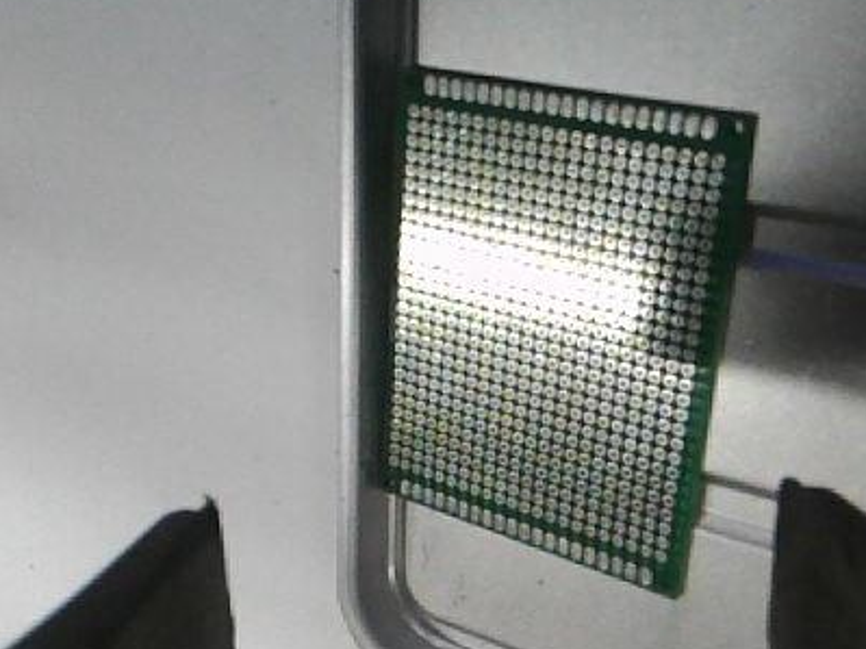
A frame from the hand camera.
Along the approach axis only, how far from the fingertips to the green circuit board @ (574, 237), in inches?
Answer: 2.5 in
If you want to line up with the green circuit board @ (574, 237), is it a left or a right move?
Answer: right
